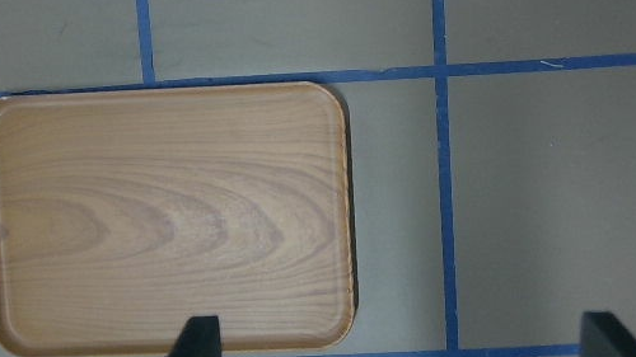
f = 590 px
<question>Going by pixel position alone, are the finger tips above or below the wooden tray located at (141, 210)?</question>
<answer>In the picture, the finger tips are below the wooden tray located at (141, 210).</answer>
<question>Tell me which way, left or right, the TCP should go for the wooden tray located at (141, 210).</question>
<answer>Going by the photo, left.</answer>
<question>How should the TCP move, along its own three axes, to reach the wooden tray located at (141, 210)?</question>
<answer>Shift 7.6 in left, 2.3 in down and 13.2 in forward.</answer>
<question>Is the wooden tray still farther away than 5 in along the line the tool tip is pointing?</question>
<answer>yes</answer>
